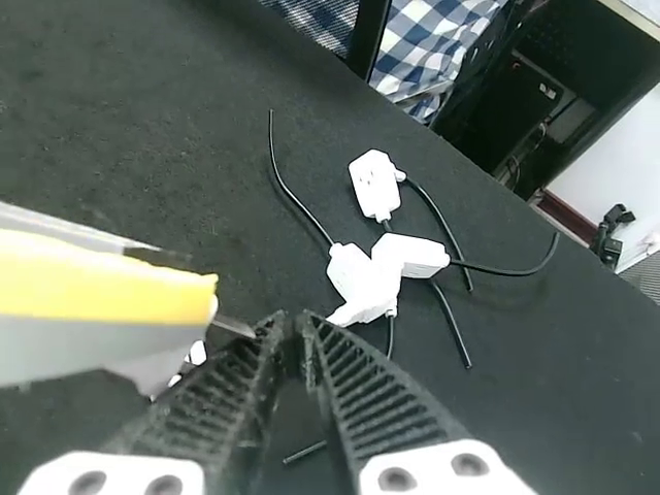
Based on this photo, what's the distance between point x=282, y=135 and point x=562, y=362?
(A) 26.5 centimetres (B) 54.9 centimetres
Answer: A
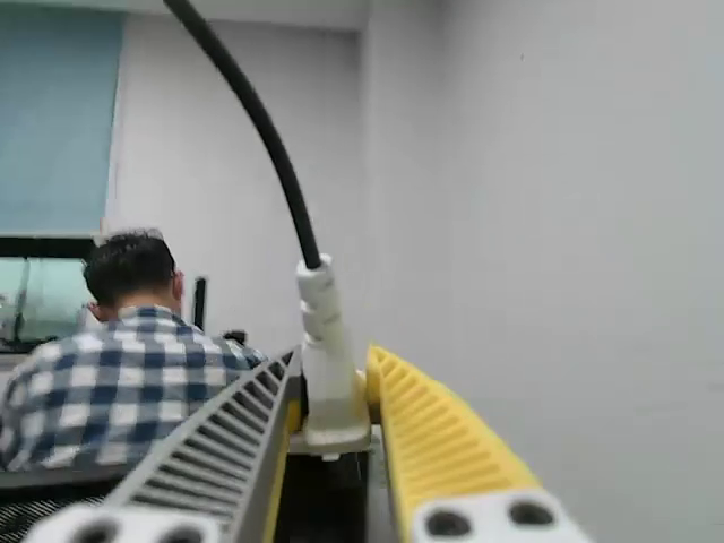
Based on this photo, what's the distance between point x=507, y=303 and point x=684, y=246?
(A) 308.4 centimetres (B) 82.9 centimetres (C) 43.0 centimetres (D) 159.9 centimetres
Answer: C
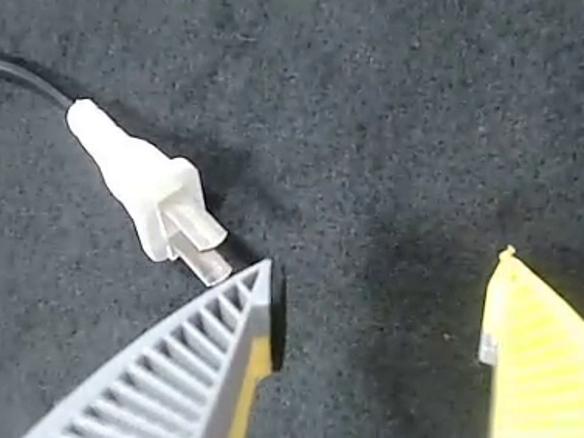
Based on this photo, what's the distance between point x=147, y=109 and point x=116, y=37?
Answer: 2.0 centimetres.
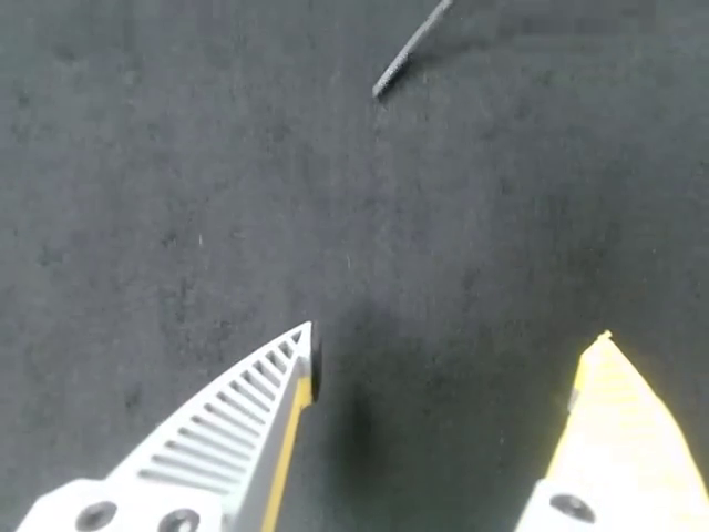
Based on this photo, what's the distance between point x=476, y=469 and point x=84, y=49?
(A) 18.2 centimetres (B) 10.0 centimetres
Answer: A
